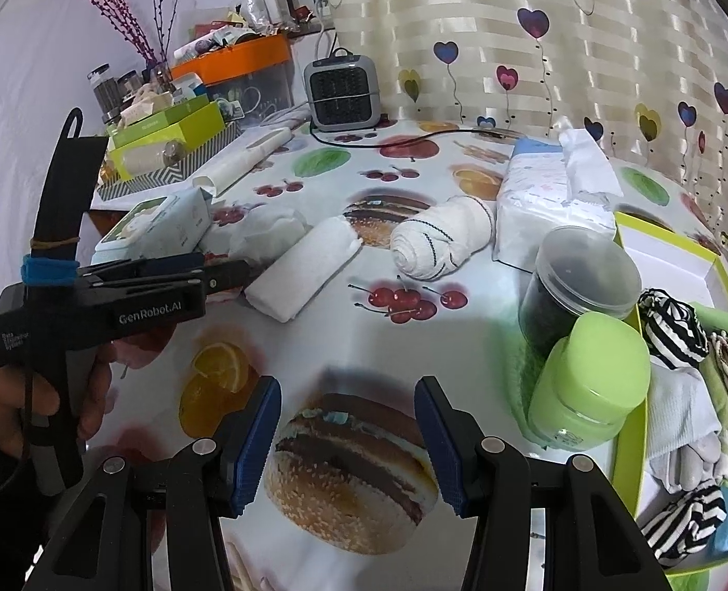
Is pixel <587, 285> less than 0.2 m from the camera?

Yes

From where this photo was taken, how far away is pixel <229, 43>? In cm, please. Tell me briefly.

Seen from the camera, pixel <229, 43> lies at a depth of 47.7 cm.

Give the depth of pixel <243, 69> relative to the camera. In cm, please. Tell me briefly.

Along the camera's viewing axis, pixel <243, 69> is 53.2 cm out.

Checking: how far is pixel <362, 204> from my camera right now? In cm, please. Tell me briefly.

The camera sees pixel <362, 204> at a depth of 31.6 cm.

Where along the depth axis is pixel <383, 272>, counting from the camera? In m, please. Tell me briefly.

The distance from the camera to pixel <383, 272> is 0.245 m.

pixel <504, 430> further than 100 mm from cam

Yes

